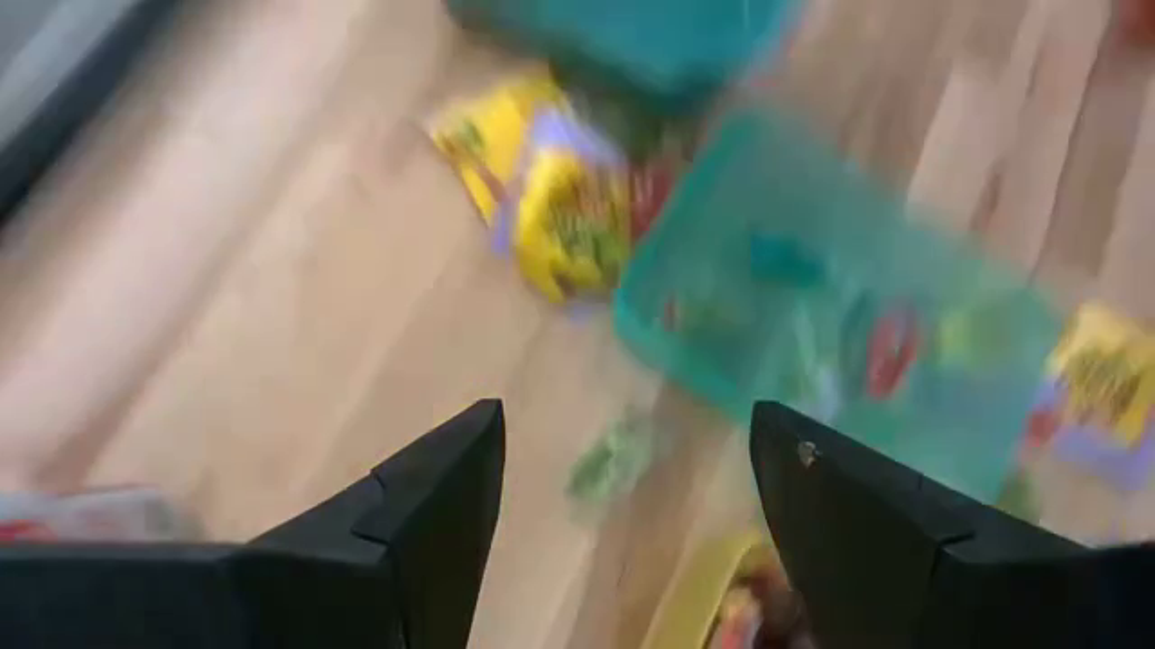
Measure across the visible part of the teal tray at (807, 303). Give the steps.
True size ≈ 23.6 cm
Edge pixels: (667, 206), (1020, 434)
Apparent size = √((1020 − 667)² + (434 − 206)²) = 420 px
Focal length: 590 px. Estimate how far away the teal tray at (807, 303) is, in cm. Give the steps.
Depth = focal length × true size ÷ apparent size = 590 × 23.6 ÷ 420 = 33.2 cm
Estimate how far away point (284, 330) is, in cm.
28.4
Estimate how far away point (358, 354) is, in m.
0.287
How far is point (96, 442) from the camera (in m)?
0.263
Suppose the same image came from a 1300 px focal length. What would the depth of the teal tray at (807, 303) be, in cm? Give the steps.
Depth = focal length × true size ÷ apparent size = 1300 × 23.6 ÷ 420 = 73.0 cm
